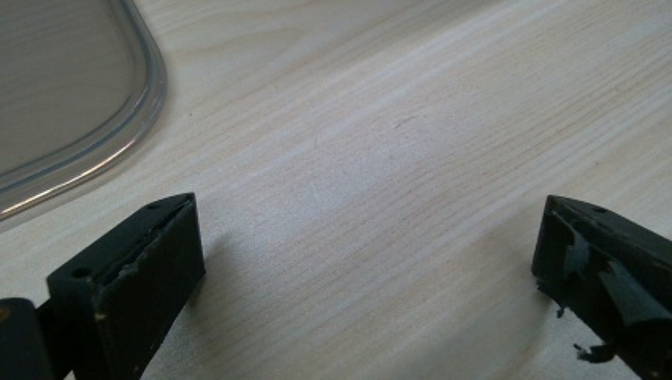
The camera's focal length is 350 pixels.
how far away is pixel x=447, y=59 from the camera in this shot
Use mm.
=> 132
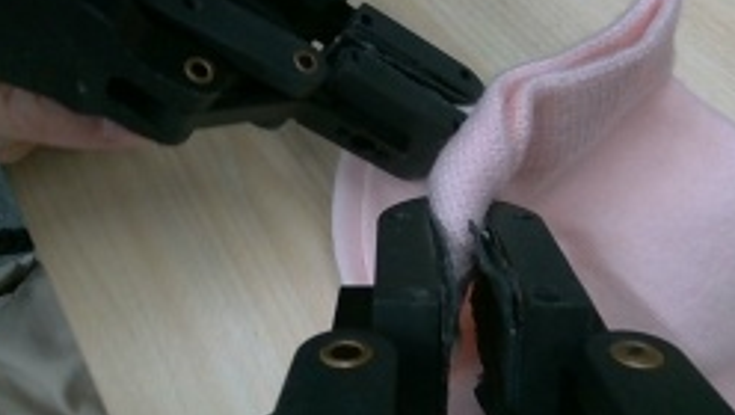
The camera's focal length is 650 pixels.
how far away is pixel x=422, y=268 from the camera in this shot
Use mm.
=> 79
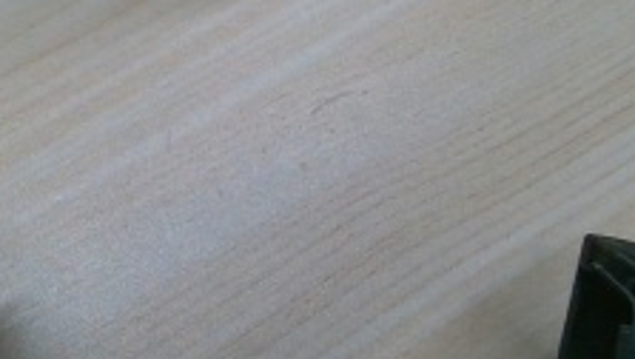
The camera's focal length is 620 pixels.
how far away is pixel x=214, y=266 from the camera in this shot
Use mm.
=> 102
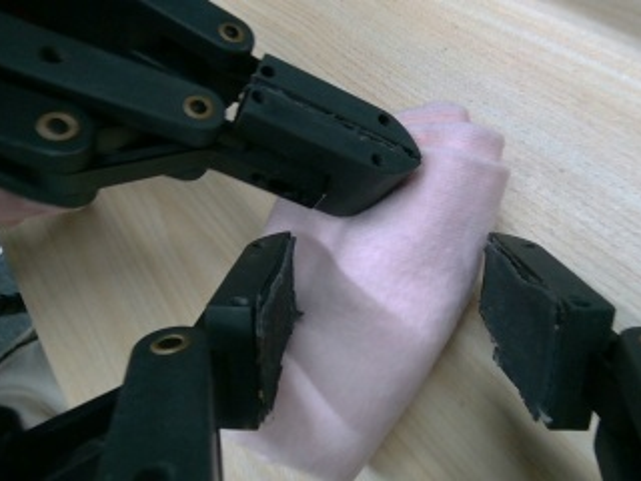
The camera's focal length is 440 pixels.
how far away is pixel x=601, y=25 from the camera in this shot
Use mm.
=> 127
